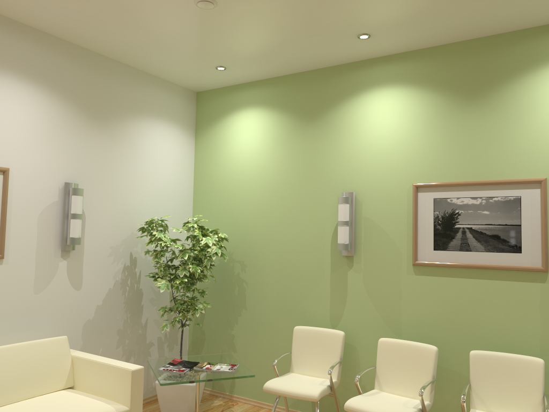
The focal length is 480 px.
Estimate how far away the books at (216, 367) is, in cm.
388.6
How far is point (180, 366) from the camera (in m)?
3.86
